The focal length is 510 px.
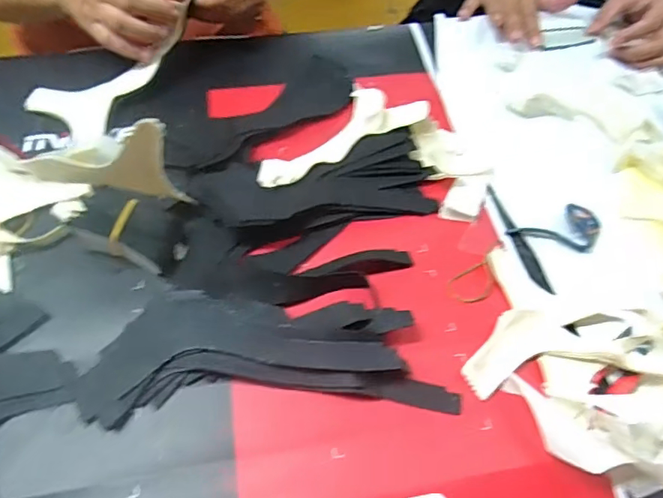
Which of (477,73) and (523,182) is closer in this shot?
(523,182)

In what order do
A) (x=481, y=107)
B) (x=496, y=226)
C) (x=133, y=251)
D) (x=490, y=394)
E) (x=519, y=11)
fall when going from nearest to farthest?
(x=490, y=394) → (x=133, y=251) → (x=496, y=226) → (x=481, y=107) → (x=519, y=11)

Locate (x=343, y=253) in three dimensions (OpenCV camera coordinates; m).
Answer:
(0.009, 0.003, 0.400)

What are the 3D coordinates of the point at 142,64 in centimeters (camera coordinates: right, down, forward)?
(-17.3, -17.0, 47.2)

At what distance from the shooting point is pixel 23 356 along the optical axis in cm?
34.3

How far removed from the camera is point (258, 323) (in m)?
0.35

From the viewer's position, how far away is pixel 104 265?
38.4cm

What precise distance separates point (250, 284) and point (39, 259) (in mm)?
161

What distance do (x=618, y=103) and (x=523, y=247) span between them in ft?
0.70

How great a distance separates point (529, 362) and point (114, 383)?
0.28 m

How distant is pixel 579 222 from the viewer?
414 mm

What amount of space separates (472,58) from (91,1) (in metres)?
0.36

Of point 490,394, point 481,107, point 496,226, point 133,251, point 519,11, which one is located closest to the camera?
point 490,394

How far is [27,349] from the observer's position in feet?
1.14

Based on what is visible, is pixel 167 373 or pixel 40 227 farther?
pixel 40 227

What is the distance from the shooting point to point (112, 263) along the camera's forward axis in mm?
385

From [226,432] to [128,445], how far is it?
60mm

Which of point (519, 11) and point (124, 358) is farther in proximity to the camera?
point (519, 11)

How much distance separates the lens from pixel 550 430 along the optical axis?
312 millimetres

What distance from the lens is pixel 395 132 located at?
45.2 centimetres

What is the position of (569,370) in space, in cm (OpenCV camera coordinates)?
(16.1, 8.2, 34.7)

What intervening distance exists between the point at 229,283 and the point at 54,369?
5.00 inches

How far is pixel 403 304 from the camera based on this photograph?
379 mm
